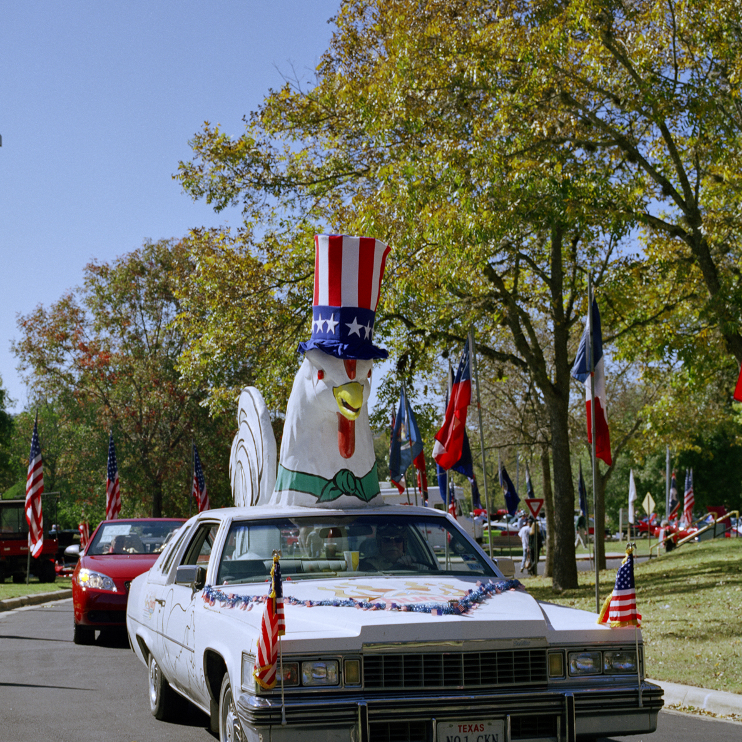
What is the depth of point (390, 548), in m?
7.805
